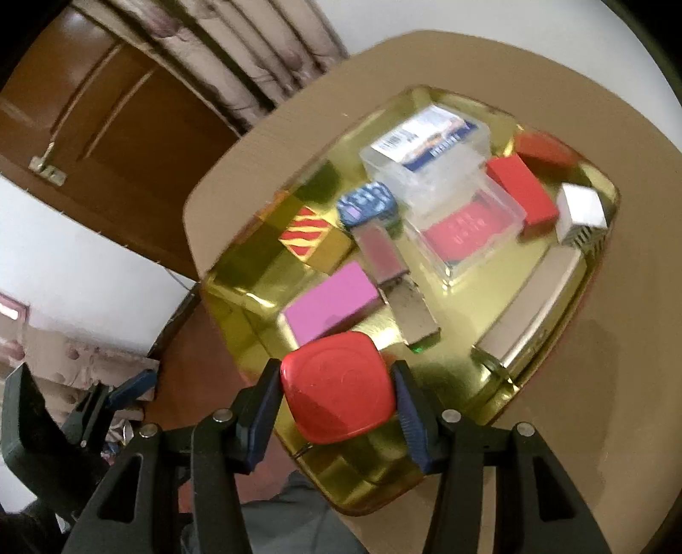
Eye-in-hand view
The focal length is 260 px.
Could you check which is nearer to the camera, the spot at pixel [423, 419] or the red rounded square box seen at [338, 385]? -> The spot at pixel [423, 419]
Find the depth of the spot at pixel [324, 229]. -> 15.4 cm
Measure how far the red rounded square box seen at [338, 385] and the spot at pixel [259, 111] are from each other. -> 75.8 cm
